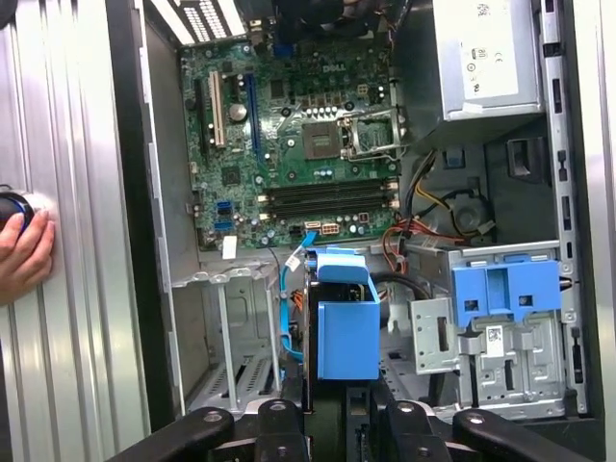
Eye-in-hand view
Find the depth of pixel <323, 163>. Round it. Answer in a sentence. The picture puts pixel <323, 163> at a depth of 18 inches.
Which is closer to where the photo was taken from, pixel <286, 317> or pixel <85, 269>? Answer in a sentence. Checking pixel <286, 317> against pixel <85, 269>, the one with less depth is pixel <286, 317>.
Pixel <417, 89> is it farther from camera than pixel <151, 203>? Answer yes or no. yes
Tell me the distance from the viewpoint to pixel <417, 441>. Round it. Answer in a sentence. Along the camera's viewing axis, pixel <417, 441> is 4 inches out.
